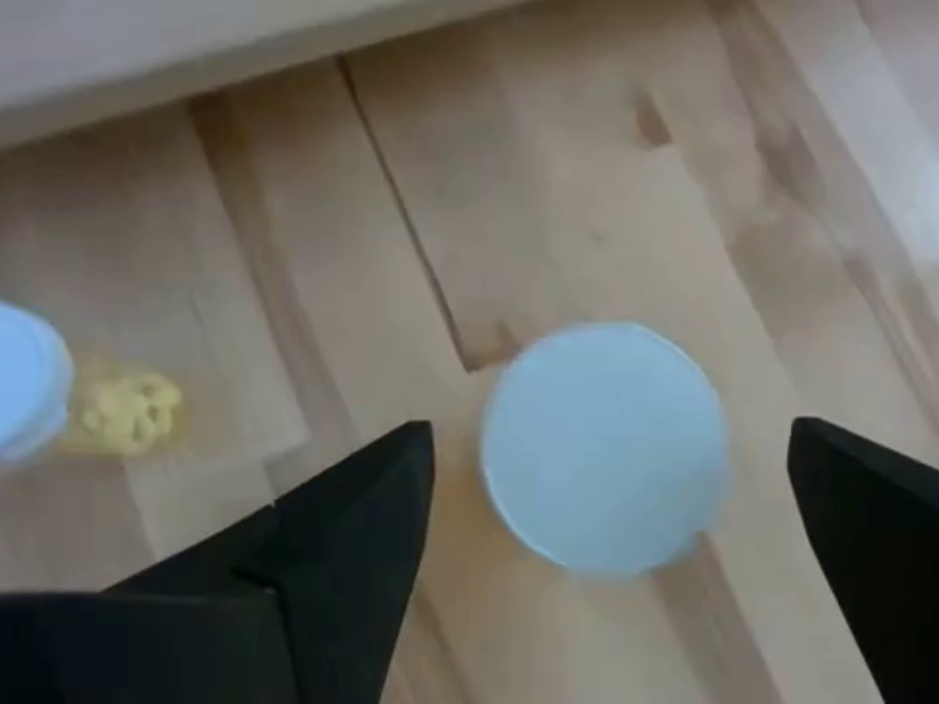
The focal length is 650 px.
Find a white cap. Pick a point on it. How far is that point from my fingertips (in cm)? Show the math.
Where the fingertips would meet: at (627, 454), depth ≈ 10.9 cm
White cap: at (604, 446), depth ≈ 11.4 cm
Forward = object depth - fingertip depth = 11.4 - 10.9 = 0.5 cm
Right of the fingertips ≈ -0.4 cm
Down from the fingertips ≈ 0.0 cm
Distance = √(forward² + right² + down²) = √(0.5² + (-0.4)² + 0.0²) = 0.6 cm
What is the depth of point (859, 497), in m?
0.087
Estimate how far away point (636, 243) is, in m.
0.195
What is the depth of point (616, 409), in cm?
11.6
